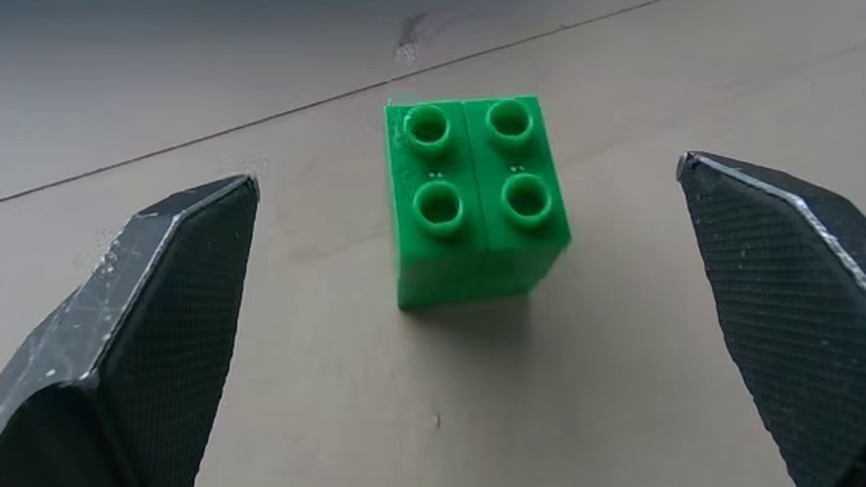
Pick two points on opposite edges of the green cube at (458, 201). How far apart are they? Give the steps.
Physical size ≈ 3.2 cm
Opposite edges: (393, 206), (560, 195)
Size in pixels = sqrt((560 - 393)^2 + (206 - 195)^2) = 167 px
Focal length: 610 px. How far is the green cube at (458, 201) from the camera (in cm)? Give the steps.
Distance = focal length * physical size / size in pixels = 610 * 3.2 / 167 = 11.7 cm
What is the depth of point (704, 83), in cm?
17.8
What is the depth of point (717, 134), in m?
0.169
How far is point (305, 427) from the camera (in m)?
0.126
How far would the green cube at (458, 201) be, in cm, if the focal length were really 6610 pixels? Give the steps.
Distance = focal length * physical size / size in pixels = 6610 * 3.2 / 167 = 126.7 cm
